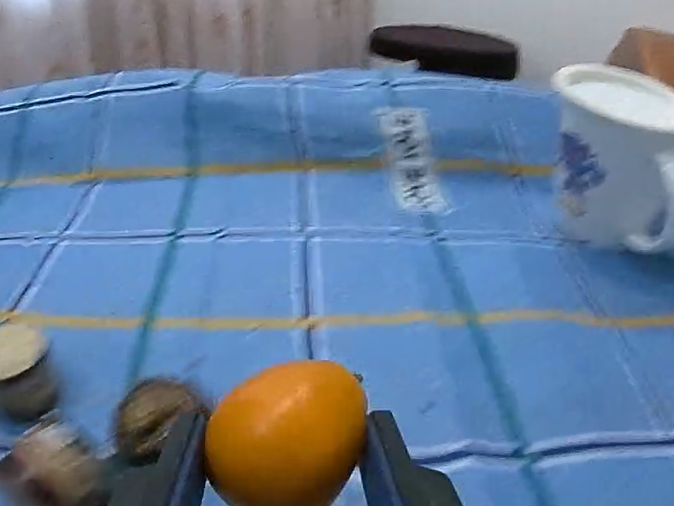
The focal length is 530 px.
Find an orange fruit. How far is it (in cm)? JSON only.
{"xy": [285, 436], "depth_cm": 10.4}
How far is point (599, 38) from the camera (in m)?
1.769
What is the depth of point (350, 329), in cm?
23.3
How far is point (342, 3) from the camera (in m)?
2.052
